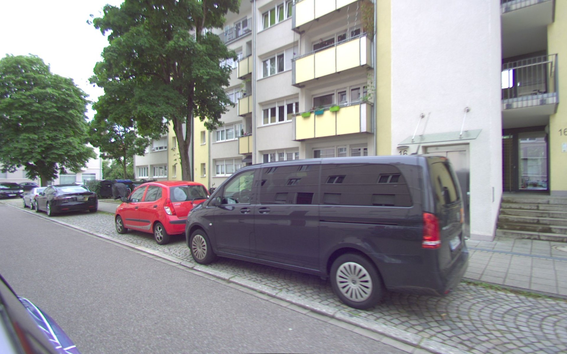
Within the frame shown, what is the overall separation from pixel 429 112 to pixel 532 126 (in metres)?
6.70

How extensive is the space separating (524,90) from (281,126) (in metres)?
10.5

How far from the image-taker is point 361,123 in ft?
40.5

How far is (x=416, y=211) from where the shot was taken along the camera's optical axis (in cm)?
315

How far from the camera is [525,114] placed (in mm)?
9292

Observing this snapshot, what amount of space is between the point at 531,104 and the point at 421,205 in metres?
7.73

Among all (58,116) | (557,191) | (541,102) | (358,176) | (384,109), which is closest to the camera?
(358,176)

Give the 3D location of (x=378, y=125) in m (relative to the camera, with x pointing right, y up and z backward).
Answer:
(4.26, 2.11, -12.58)

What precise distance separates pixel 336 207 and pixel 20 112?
43745 millimetres

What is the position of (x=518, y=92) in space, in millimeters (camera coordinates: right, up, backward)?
(6693, 2283, -8253)

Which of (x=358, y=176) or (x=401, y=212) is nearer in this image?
(x=401, y=212)

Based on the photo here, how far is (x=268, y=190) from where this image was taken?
21.6 feet

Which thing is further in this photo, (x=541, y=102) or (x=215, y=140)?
(x=215, y=140)

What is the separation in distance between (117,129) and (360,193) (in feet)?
95.4

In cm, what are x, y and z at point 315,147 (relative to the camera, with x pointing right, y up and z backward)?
(193, 146, -1543)

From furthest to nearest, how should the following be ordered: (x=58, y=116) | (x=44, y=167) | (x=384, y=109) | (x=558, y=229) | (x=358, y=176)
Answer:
(x=44, y=167)
(x=58, y=116)
(x=384, y=109)
(x=558, y=229)
(x=358, y=176)

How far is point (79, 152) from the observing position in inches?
1470

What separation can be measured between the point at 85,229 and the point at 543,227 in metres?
12.8

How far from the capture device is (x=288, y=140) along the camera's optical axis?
52.2 feet

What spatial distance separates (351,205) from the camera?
3580mm

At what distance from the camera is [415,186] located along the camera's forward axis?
10.4ft

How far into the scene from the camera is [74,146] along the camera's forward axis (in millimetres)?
36454

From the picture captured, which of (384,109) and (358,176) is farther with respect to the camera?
(384,109)
